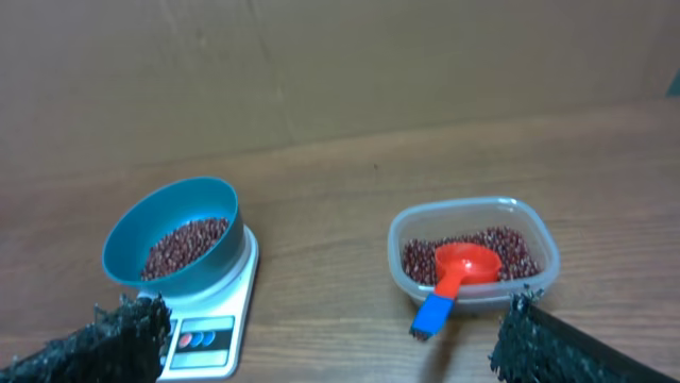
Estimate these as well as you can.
Operator: How much lateral travel brings the tool tip in line with the blue bowl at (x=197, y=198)? A rough figure will do. Tell me briefly.
Robot: That's 20 centimetres to the left.
Operator: To get my fingers lined up with the red scoop, which way and how far do I move sideways? A rough figure will do. Tell me briefly.
Robot: Just about 13 centimetres to the right.
Operator: The white scale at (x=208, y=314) is to the right of the end effector, true? Yes or no?
Robot: No.
Operator: Approach-axis distance from fingertips to the blue bowl, please. A rough figure will do. Tell me briefly.
Robot: 36 centimetres ahead.
